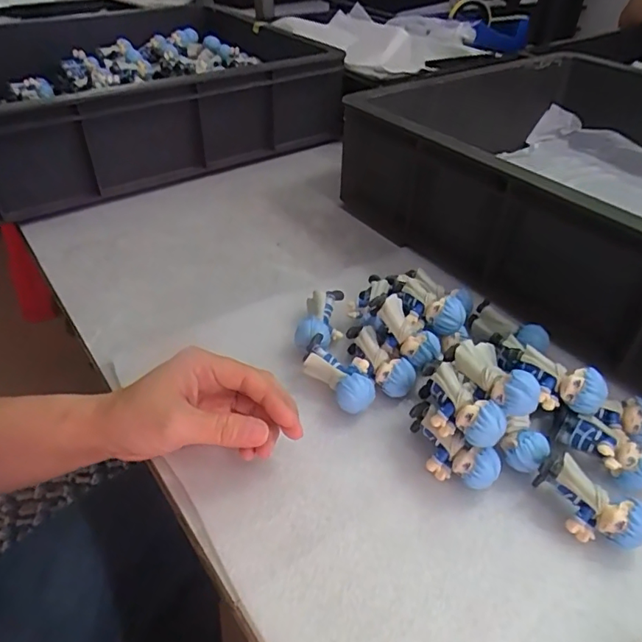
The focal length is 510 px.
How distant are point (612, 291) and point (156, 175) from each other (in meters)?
0.54

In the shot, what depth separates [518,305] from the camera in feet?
1.50

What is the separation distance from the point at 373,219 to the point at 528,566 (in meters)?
0.38

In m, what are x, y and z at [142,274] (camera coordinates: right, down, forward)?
(-0.172, -0.044, 0.495)

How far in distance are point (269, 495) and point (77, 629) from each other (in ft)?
0.97

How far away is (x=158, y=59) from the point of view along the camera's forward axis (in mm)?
829

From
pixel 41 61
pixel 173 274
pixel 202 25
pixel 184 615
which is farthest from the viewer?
pixel 202 25

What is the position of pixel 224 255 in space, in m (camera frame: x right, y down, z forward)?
(-0.102, -0.070, 0.543)

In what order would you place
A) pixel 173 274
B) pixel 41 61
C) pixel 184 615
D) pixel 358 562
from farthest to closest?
pixel 41 61 > pixel 184 615 > pixel 173 274 > pixel 358 562

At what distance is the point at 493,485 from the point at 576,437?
0.07 m

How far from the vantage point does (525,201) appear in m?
0.40

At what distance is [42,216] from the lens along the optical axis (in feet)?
1.87

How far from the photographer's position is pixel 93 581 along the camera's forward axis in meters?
0.48

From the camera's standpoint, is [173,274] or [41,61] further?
[41,61]

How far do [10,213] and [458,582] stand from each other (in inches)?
21.28

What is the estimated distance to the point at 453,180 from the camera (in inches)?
18.00

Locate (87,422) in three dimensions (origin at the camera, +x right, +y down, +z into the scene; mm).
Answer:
(-142, 62, 314)

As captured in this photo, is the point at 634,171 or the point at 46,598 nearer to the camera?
the point at 46,598

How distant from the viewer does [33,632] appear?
453 millimetres

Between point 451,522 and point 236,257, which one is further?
point 236,257

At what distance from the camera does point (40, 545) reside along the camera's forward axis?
472mm

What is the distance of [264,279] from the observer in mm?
505

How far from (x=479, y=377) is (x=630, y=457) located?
0.10 m
